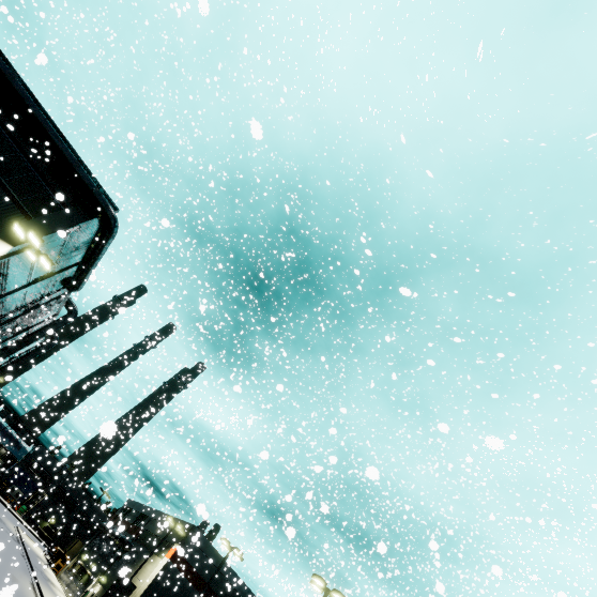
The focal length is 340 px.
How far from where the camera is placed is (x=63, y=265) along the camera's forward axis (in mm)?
24463

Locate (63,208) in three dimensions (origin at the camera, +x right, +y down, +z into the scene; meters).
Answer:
(-12.73, -4.87, 18.82)

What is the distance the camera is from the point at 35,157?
1869cm

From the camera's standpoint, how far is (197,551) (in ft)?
115

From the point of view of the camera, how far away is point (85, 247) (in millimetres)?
23711

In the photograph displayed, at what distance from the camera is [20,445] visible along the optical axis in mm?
79449

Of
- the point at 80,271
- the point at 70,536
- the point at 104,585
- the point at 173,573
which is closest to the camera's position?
the point at 80,271

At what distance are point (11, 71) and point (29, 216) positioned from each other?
25.3 feet

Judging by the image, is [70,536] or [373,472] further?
[70,536]

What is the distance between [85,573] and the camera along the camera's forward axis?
40479mm

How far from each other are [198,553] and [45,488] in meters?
62.4

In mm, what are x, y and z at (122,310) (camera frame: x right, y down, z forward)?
(-2671, 194, 5226)

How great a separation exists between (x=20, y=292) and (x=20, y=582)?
23120 mm

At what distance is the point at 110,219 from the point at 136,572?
32319 millimetres

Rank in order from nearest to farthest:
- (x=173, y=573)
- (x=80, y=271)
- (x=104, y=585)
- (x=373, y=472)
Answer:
(x=373, y=472) → (x=80, y=271) → (x=173, y=573) → (x=104, y=585)

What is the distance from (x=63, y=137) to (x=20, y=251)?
25.8 feet

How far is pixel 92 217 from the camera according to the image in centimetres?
1944

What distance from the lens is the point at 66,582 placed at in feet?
134

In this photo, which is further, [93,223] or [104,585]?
[104,585]

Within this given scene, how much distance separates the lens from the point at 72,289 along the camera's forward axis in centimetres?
2685

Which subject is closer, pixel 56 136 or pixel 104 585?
pixel 56 136

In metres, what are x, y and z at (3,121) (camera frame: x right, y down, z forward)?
(-15.36, -9.20, 18.23)

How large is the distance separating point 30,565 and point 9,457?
58.9 meters
